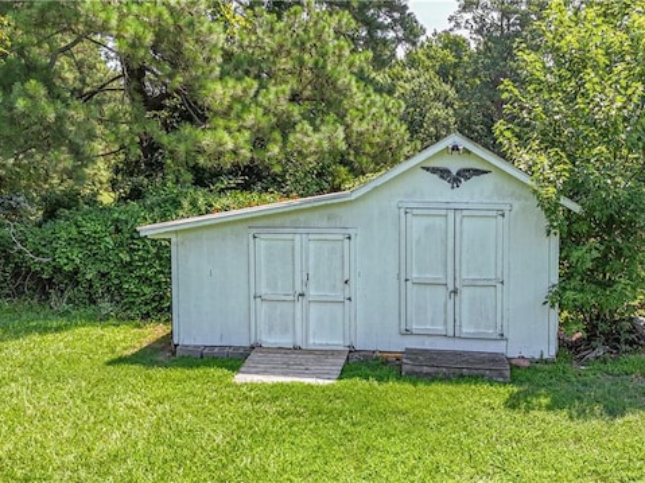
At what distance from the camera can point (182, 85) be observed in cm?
1194

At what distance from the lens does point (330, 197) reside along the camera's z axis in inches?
302

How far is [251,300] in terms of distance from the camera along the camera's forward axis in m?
8.19

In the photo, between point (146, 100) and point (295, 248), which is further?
point (146, 100)

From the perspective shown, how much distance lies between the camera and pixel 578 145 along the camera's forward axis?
8004 mm

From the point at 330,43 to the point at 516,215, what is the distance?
7.24 metres

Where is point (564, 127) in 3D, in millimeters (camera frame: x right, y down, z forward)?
(3534, -1669, 8212)

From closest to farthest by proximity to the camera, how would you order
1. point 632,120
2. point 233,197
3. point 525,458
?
point 525,458 < point 632,120 < point 233,197

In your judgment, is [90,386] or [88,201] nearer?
[90,386]

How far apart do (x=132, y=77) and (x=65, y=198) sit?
3001mm

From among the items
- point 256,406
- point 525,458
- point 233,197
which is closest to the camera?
point 525,458

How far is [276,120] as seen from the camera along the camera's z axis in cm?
1215

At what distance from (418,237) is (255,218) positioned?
2.27 meters

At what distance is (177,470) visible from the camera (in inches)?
193

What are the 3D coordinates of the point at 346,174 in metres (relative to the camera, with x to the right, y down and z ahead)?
(0.58, -1.61, 13.65)

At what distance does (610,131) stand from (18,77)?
982cm

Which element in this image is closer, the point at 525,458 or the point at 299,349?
the point at 525,458

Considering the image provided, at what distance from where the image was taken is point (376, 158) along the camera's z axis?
13998 millimetres

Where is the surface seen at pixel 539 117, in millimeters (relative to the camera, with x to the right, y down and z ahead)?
(3235, -1849, 8419)

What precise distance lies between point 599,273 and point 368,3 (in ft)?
45.0

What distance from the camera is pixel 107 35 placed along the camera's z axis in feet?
36.3

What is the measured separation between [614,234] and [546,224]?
104 centimetres

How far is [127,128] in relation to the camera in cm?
1122
